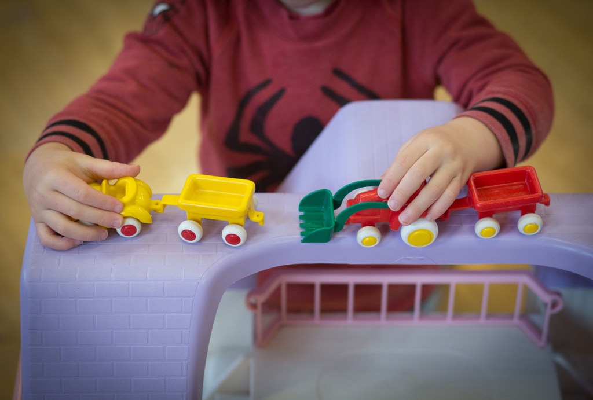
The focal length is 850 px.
> i need the depth for the pink plastic railing at [384, 316]
A) 0.43 metres B) 0.79 metres C) 1.47 metres D) 2.74 metres
B)
> Out of the pink plastic railing at [384, 316] and the yellow toy trailer at [215, 206], which has the greater longest dimension?
A) the yellow toy trailer B) the pink plastic railing
B)
> Planning a pinch grasp on the yellow toy trailer at [215, 206]: how wide is it?
A) 0.08 metres B) 0.22 metres C) 0.05 metres D) 0.13 metres
C)
> Can the hand, opened 0.03 metres, get around the red toy truck?
A) No B) Yes
A)
